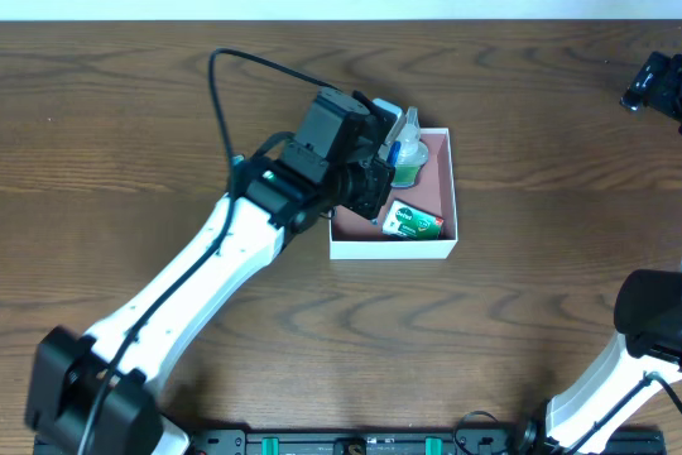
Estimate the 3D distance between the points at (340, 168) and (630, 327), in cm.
31.7
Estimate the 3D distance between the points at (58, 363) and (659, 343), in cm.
50.3
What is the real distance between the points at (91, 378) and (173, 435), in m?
0.200
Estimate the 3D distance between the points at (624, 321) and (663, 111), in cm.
25.1
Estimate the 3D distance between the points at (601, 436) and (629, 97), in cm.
38.2
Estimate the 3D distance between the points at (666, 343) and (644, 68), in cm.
32.2
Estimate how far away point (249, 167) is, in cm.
53.5
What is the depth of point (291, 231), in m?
0.542
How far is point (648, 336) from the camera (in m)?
0.513
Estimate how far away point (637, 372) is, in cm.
55.2
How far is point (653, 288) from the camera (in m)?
0.494
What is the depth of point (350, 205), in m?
0.685
